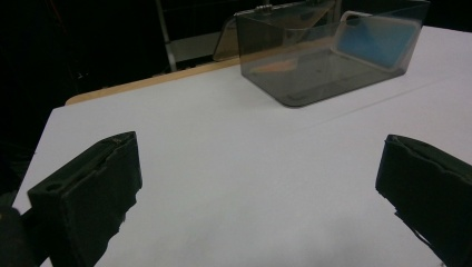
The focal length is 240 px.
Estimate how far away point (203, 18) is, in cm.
173.3
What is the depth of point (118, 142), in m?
0.08
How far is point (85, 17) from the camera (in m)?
1.43
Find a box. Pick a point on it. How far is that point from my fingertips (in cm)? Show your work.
Where the fingertips would meet: pixel (256, 149), depth ≈ 11.4 cm
Box: pixel (325, 47), depth ≈ 28.4 cm
Ahead = object depth - fingertip depth = 28.4 - 11.4 = 17.0 cm
Right of the fingertips ≈ 9.6 cm
Down from the fingertips ≈ -11.0 cm
Straight-line distance = sqrt(ahead^2 + right^2 + down^2) = sqrt(17.0^2 + 9.6^2 + (-11.0)^2) = 22.4 cm
